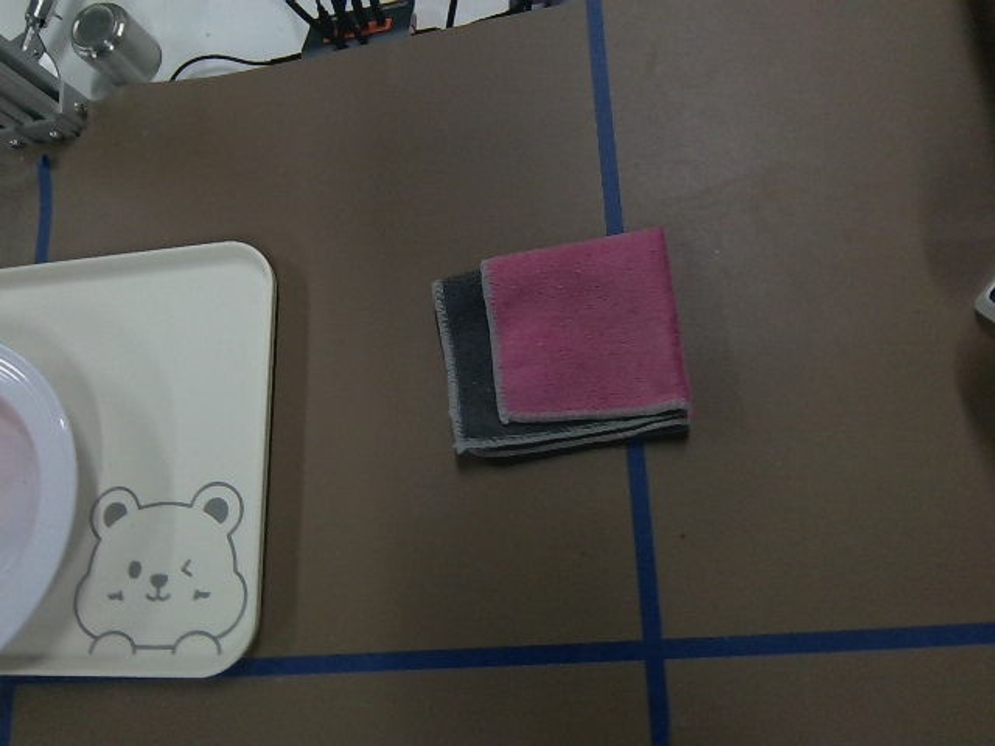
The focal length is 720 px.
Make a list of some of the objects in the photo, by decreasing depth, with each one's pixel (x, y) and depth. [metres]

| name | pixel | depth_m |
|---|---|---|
| white bear tray | [159, 362] | 0.453 |
| white plate | [38, 456] | 0.434 |
| pink and gray cloth | [576, 344] | 0.412 |

